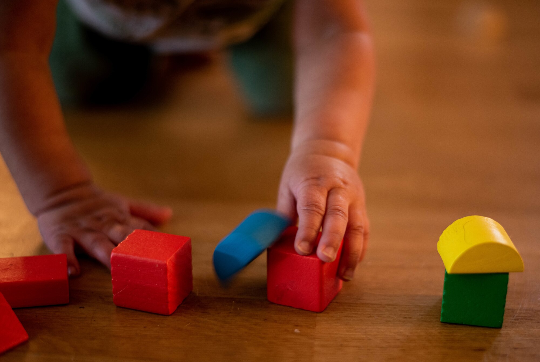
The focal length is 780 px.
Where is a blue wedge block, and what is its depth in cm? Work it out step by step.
Position in the image: (247, 241)
Edge pixels: (215, 270), (280, 214)
Apparent size = sqrt((280 - 215)^2 + (270 - 214)^2) = 86 px
Actual size: about 4.9 cm
Distance = focal length * actual size / apparent size = 780 * 4.9 / 86 = 44.4 cm
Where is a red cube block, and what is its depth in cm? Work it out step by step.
Position in the image: (300, 276)
Edge pixels: (268, 249), (331, 301)
Apparent size = sqrt((331 - 268)^2 + (301 - 249)^2) = 82 px
Actual size: about 4.6 cm
Distance = focal length * actual size / apparent size = 780 * 4.6 / 82 = 43.8 cm
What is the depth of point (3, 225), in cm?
55.3
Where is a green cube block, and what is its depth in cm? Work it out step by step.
Position in the image: (474, 298)
Edge pixels: (442, 302), (505, 296)
Apparent size = sqrt((505 - 442)^2 + (302 - 296)^2) = 63 px
Actual size: about 3.5 cm
Distance = focal length * actual size / apparent size = 780 * 3.5 / 63 = 43.3 cm
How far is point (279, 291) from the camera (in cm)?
45.4
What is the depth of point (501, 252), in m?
0.412
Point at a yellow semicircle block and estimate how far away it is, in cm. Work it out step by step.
Position in the image: (478, 248)
Edge pixels: (439, 239), (520, 256)
Apparent size = sqrt((520 - 439)^2 + (256 - 239)^2) = 83 px
Actual size: about 4.4 cm
Distance = focal length * actual size / apparent size = 780 * 4.4 / 83 = 41.3 cm
